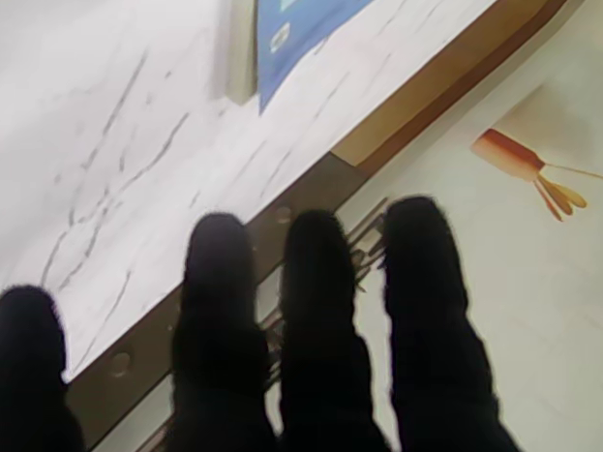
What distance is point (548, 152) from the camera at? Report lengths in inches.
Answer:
22.0 in
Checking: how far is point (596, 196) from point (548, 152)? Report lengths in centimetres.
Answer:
6.2 cm
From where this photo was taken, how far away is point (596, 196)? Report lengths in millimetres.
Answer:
544 mm
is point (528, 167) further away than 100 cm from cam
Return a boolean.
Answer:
false
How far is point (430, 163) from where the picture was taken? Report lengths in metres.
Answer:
0.540 m
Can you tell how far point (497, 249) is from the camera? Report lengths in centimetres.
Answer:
51.6 cm
